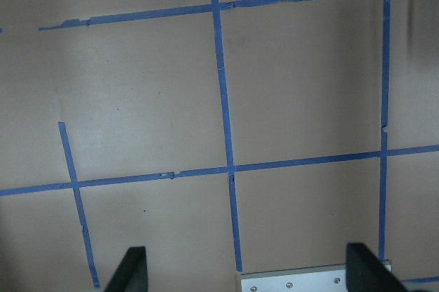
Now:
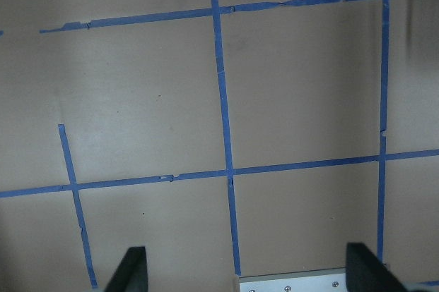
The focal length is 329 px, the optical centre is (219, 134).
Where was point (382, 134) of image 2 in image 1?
[384, 130]
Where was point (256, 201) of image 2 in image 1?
[257, 198]
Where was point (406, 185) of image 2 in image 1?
[407, 181]
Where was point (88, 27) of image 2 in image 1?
[88, 24]
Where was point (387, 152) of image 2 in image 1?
[389, 148]
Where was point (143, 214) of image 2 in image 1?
[144, 211]
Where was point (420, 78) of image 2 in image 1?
[422, 73]
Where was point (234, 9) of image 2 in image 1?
[234, 5]
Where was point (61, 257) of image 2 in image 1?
[63, 255]
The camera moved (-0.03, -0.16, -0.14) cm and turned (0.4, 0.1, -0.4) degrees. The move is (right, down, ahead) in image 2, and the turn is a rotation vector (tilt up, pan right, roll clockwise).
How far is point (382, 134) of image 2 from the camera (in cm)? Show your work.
Match in image 1: (384, 130)
Lens distortion: small
Corrected for the turn = (384, 130) rotated by (-0.4, -0.1, 0.4) degrees = (383, 133)
Disparity in x = 383 - 382 = 1 px, too small to triangulate
Estimated depth ≈ 50.5 cm
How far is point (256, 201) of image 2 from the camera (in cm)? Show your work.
Match in image 1: (257, 198)
Lens distortion: small
Corrected for the turn = (257, 198) rotated by (-0.4, -0.1, 0.4) degrees = (256, 201)
Disparity in x = 256 - 256 = 0 px, too small to triangulate
Estimated depth ≈ 53.0 cm
